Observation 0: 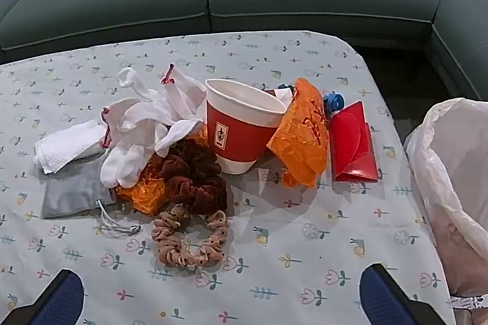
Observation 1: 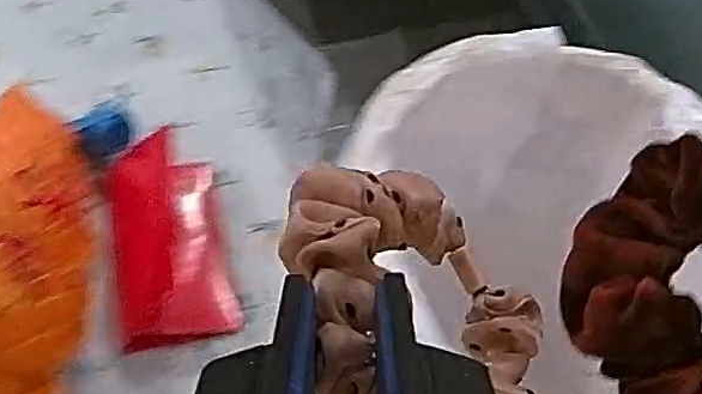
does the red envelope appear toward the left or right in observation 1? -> Left.
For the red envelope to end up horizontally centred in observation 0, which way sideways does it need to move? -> Left.
